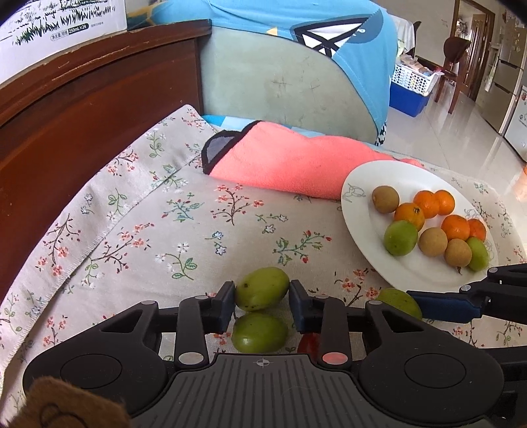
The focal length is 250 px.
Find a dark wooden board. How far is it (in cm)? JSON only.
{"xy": [82, 115], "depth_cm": 18.4}
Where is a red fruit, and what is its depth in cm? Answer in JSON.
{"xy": [309, 342], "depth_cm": 13.9}
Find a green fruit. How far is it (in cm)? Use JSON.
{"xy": [261, 292], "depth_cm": 13.9}
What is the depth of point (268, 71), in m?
0.335
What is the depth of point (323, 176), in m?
0.249
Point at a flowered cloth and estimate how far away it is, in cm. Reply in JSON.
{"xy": [164, 214], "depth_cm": 23.2}
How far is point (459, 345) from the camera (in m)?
0.052
